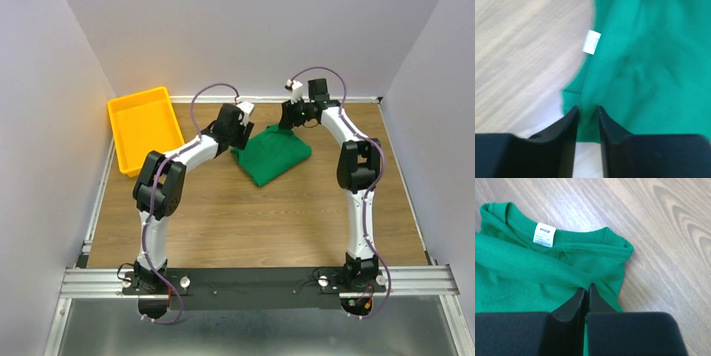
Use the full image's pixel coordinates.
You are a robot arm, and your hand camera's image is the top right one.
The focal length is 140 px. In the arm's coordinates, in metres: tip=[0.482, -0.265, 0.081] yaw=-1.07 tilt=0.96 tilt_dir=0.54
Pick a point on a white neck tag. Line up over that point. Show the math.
White neck tag: pixel (592, 41)
Going straight down, the gripper lands at: (590, 106)
Offset right in the picture ≈ 0.001 m
Offset up in the picture ≈ 0.089 m
Picture right, in the arm's axes = (cos(yaw), sin(yaw)) = (cos(-1.07), sin(-1.07)) = (0.480, -0.877)
Picture up, in the arm's axes = (-sin(yaw), cos(yaw)) = (0.877, 0.480)
Move = offset right * picture right + offset up * picture up = 0.001 * (0.480, -0.877) + 0.089 * (0.877, 0.480) = (0.079, 0.042) m
Target = tip + move = (0.482, -0.265) + (0.079, 0.042) = (0.561, -0.223) m
Length of the move = sqrt(0.079^2 + 0.042^2) = 0.089 m
Lined up before the move (within 0.02 m)? 0.089 >= 0.02, so no
